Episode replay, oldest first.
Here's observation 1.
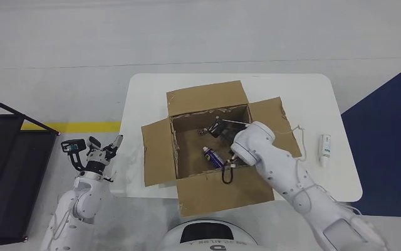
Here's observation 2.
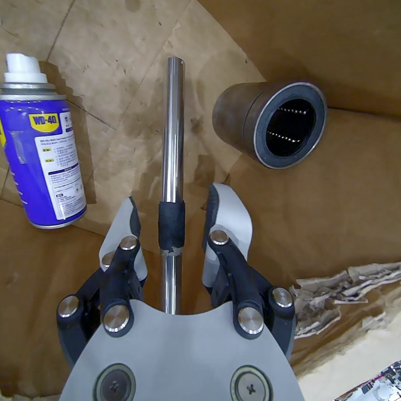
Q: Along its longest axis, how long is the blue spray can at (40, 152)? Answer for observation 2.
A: roughly 0.119 m
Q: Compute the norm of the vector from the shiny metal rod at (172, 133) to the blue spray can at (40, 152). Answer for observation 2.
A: roughly 0.087 m
